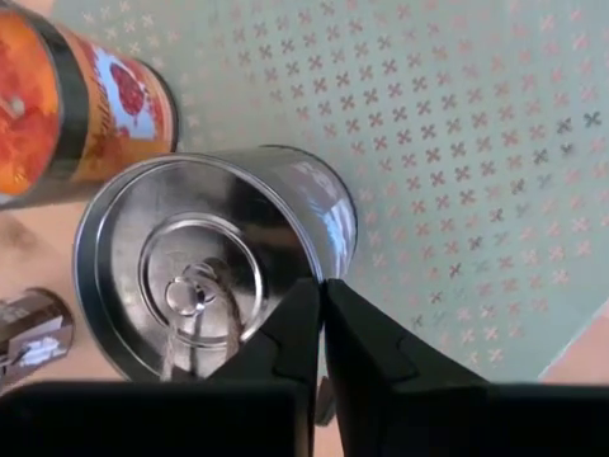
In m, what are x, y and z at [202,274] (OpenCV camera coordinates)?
(-0.029, 0.013, 0.116)

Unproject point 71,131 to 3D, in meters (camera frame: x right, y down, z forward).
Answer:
(-0.081, -0.034, 0.139)

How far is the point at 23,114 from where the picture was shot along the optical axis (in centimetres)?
15.4

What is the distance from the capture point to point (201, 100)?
8.34 inches

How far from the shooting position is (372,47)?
0.196 metres

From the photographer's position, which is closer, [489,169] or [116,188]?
[116,188]

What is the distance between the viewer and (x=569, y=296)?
0.197 m

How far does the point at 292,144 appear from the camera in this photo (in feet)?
0.678

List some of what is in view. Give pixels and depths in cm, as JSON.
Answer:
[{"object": "orange can", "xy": [20, 94], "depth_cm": 15.2}]

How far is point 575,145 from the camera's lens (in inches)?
7.42

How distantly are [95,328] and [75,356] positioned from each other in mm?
338

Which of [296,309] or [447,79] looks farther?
[447,79]

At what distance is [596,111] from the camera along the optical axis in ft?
0.608

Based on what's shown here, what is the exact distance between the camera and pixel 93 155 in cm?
15.3

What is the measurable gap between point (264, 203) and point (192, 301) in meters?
0.035

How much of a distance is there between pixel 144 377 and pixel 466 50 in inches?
7.45

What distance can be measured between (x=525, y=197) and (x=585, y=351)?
0.208 metres

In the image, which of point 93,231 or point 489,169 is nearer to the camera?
point 93,231
